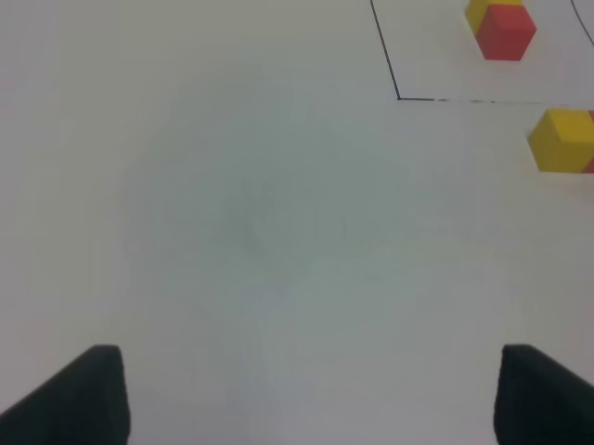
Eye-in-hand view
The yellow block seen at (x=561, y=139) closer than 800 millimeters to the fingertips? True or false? True.
